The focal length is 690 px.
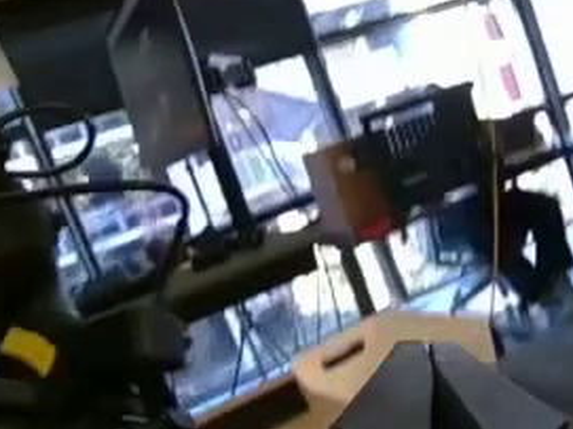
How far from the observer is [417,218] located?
8.231ft

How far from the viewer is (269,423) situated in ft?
2.55

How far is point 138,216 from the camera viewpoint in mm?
3748

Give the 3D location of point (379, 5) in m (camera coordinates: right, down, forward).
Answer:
(0.541, -1.182, 3.905)

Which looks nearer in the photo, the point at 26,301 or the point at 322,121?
the point at 26,301

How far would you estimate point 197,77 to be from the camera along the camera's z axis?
1.14 m

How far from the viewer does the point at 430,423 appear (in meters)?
0.07

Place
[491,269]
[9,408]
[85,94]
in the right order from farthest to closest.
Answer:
[85,94] → [491,269] → [9,408]

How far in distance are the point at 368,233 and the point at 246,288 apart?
1474 mm

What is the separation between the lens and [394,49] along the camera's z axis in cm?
392.6

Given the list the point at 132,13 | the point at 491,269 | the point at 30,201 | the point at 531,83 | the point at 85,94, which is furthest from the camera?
the point at 531,83

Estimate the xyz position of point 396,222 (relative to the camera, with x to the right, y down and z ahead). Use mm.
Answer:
(410, 32, 2483)

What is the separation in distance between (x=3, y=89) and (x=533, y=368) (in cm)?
340.9

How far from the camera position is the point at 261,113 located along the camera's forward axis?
12.384 ft

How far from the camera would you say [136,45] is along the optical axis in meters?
1.37

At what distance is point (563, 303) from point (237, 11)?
226.9 cm

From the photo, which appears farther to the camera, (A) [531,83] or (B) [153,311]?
(A) [531,83]

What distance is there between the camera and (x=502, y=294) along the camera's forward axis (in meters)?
2.99

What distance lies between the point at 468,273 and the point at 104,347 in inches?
111.06

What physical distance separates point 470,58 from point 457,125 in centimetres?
165.6

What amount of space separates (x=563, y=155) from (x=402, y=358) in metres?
2.88

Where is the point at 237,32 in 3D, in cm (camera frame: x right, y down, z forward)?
(-24.1, -97.0, 378.9)
